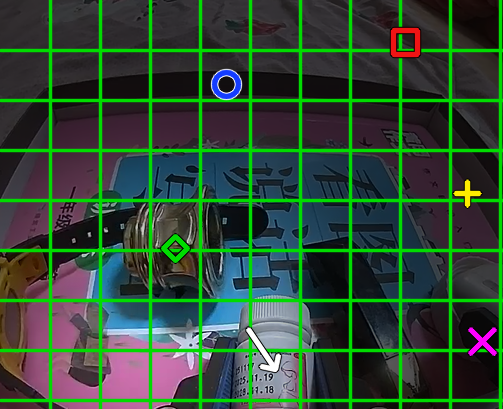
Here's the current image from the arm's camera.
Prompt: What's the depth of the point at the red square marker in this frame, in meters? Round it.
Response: 0.44 meters

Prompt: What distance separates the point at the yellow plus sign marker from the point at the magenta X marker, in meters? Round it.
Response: 0.13 meters

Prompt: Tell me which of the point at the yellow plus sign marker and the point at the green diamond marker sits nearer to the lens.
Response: The point at the green diamond marker

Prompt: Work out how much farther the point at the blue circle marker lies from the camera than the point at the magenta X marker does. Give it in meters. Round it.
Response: 0.13 meters

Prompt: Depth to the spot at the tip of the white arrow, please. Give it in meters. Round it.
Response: 0.09 meters

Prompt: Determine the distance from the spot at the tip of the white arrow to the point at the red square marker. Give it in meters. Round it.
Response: 0.49 meters

